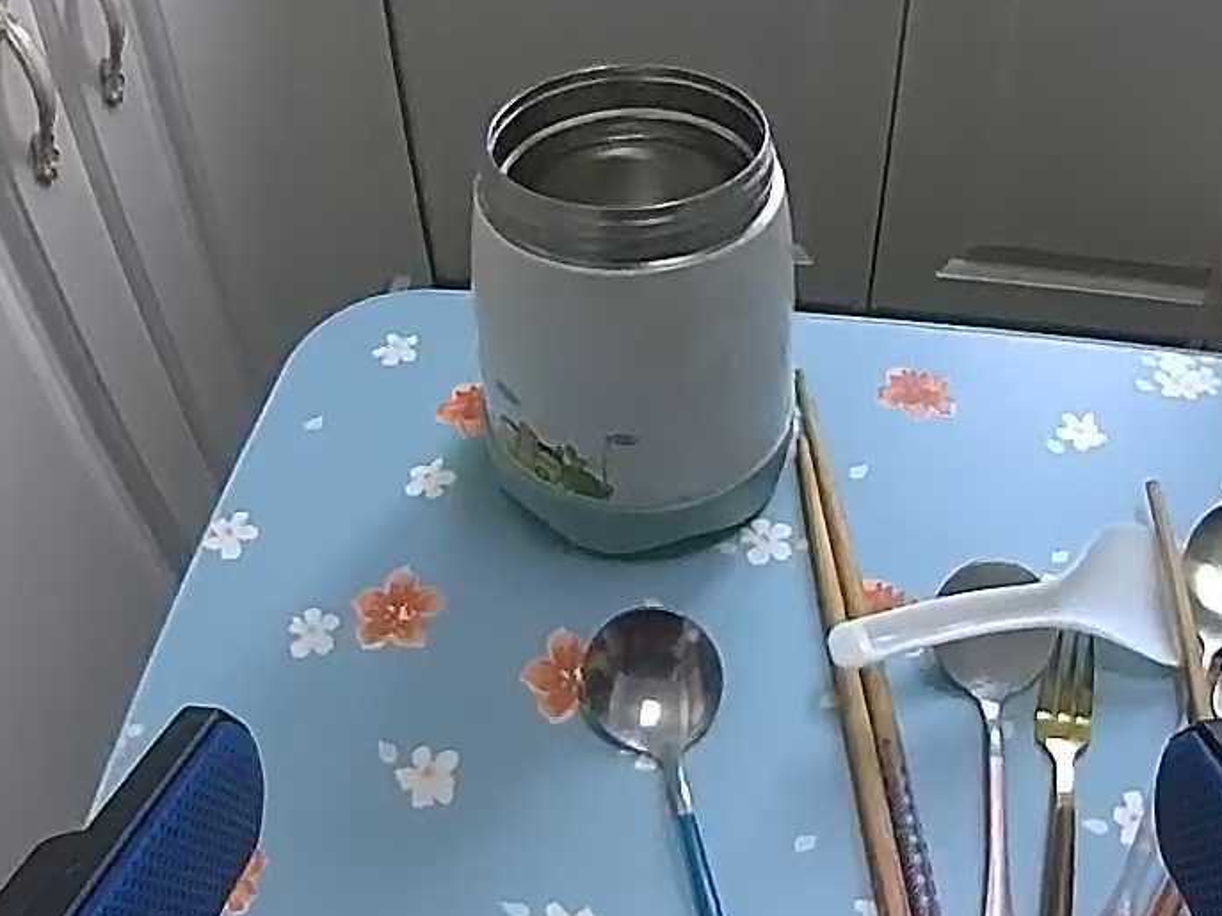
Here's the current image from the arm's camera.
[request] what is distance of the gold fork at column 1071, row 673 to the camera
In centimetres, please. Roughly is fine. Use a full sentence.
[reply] From the viewpoint of this photo, the gold fork at column 1071, row 673 is 32 centimetres away.
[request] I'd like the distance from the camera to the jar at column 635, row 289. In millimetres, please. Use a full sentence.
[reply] Along the camera's viewing axis, the jar at column 635, row 289 is 287 millimetres out.
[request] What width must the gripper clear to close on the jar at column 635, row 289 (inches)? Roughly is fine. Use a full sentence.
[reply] Edge to edge, the jar at column 635, row 289 spans 4 inches.
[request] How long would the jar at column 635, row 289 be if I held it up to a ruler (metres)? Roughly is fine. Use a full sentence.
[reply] The length of the jar at column 635, row 289 is about 0.15 metres.
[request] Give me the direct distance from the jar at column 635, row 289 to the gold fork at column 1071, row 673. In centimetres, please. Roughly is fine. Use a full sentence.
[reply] The 3D distance between the jar at column 635, row 289 and the gold fork at column 1071, row 673 comes to 18 centimetres.
